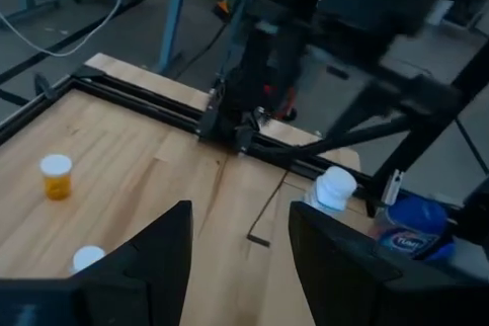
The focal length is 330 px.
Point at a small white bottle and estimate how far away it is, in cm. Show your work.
Pixel: (328, 194)
Endpoints: (316, 181), (347, 199)
Size in the image = √((347 - 316)² + (199 - 181)²) = 36 px
True size ≈ 4.3 cm
Distance from the camera = focal length × true size / size in the image = 330 × 4.3 / 36 = 39.4 cm
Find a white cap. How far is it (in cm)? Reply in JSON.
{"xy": [56, 164], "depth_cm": 50.8}
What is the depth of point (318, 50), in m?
0.285
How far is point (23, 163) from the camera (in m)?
0.575
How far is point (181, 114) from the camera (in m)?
0.792
